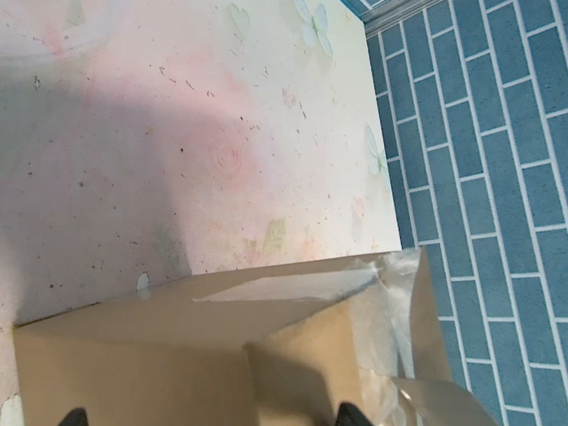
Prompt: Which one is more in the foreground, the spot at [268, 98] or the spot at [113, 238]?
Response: The spot at [113, 238].

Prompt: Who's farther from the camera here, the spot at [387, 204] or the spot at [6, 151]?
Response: The spot at [387, 204].

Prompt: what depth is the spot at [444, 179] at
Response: About 74.1 cm.

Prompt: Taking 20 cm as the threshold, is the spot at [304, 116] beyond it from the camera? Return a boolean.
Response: True

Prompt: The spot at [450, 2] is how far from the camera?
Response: About 74.6 cm.

